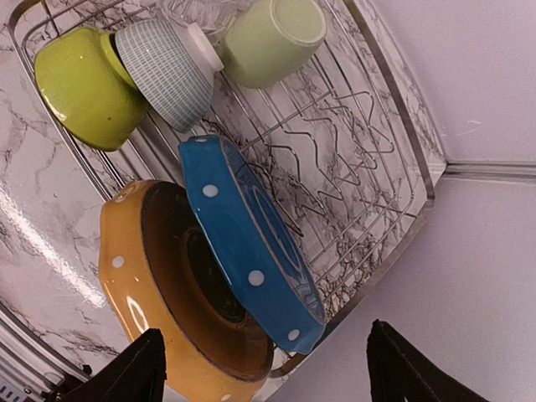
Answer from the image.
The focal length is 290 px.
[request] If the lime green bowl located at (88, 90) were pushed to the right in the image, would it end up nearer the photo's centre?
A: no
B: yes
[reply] B: yes
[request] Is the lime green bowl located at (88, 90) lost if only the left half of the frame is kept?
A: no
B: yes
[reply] A: no
